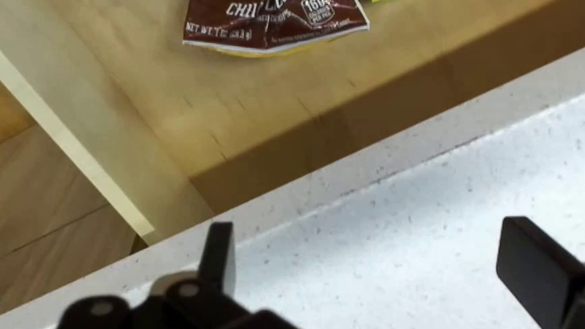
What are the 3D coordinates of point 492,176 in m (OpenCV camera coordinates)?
(0.094, 0.006, 0.237)

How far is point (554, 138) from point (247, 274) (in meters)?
0.161

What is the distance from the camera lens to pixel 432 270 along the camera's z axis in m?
0.263

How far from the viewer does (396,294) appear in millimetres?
271

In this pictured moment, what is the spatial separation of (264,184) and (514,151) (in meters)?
0.218

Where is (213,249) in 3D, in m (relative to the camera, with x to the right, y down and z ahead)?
(-0.022, 0.024, 0.135)

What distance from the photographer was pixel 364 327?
284 mm

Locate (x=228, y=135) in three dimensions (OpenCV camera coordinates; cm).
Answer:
(-5.1, -2.2, 38.9)

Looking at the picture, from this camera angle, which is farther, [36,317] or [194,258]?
[36,317]

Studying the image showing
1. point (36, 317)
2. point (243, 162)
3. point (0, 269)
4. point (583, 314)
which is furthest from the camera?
point (0, 269)

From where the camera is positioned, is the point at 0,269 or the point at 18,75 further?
the point at 0,269

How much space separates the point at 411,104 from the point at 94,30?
237 mm

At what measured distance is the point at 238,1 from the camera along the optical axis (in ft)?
1.042

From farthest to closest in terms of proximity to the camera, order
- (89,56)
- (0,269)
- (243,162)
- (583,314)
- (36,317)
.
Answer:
(0,269) > (243,162) > (89,56) > (36,317) > (583,314)

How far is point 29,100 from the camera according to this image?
28.2 centimetres

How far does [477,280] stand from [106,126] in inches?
9.77

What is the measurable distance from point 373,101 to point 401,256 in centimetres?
15.7

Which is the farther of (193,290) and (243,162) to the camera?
(243,162)

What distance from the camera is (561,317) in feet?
0.425

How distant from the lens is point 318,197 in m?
0.254

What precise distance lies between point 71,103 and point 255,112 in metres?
0.133

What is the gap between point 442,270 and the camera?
26.3 cm

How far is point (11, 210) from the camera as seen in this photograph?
61.5 cm
